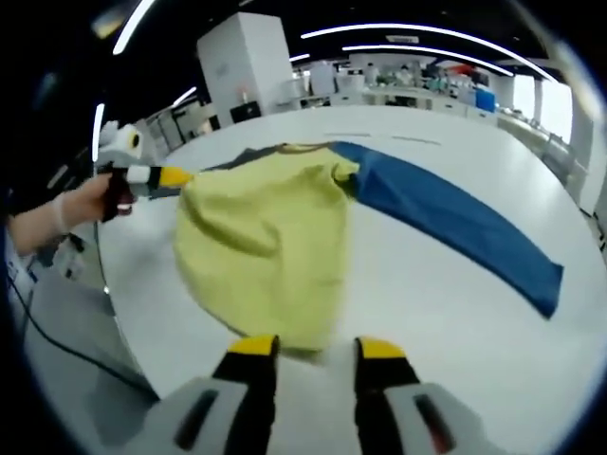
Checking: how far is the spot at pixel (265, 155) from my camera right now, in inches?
15.8 in
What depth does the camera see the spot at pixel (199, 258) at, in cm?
19.6 cm
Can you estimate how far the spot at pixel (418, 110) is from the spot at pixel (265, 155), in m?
0.791 m
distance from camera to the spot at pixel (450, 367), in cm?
8.9 cm
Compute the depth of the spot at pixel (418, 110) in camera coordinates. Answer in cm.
68.2 cm
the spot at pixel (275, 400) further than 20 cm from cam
no
